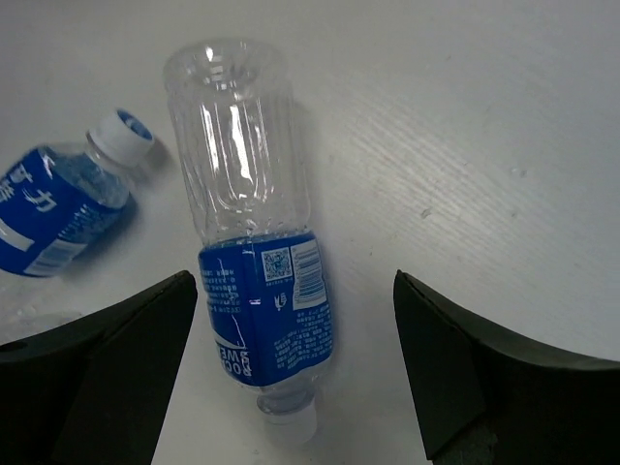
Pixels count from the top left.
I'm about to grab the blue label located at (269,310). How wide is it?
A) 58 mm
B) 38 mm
A) 58 mm
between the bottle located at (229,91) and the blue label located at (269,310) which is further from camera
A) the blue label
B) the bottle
B) the bottle
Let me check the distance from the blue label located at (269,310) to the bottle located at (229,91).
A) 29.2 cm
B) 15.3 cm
B) 15.3 cm
